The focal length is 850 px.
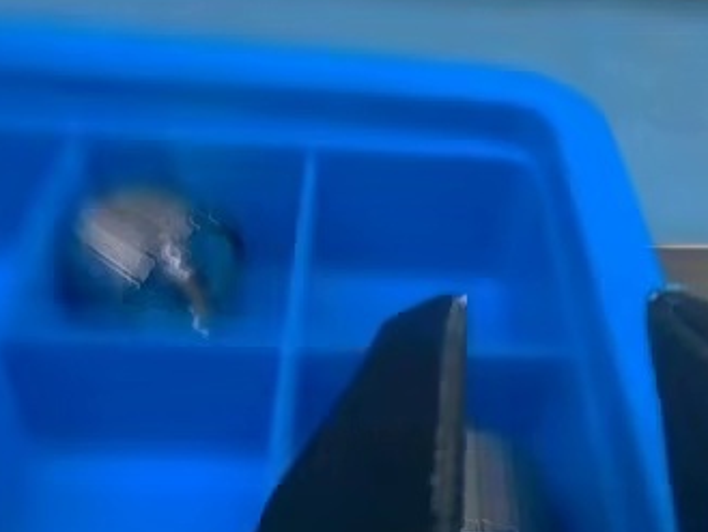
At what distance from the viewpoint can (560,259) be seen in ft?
0.565

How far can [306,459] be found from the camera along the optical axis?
0.233 ft

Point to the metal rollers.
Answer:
[493,528]

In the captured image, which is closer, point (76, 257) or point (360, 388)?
point (360, 388)

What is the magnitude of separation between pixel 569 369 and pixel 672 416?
73mm

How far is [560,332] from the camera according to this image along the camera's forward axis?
0.540 ft

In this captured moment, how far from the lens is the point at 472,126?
20.0cm

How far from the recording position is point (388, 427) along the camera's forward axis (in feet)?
0.236

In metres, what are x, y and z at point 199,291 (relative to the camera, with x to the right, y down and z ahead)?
(-0.032, 0.006, 0.186)

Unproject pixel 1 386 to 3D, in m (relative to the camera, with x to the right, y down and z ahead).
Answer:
(-0.061, 0.021, 0.158)

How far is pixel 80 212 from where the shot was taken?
19.2 centimetres

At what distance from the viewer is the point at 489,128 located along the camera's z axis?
201mm

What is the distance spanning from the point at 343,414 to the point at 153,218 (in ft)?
0.408

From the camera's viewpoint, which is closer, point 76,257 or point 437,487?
point 437,487

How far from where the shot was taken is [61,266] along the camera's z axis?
186mm

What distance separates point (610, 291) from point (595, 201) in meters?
0.028
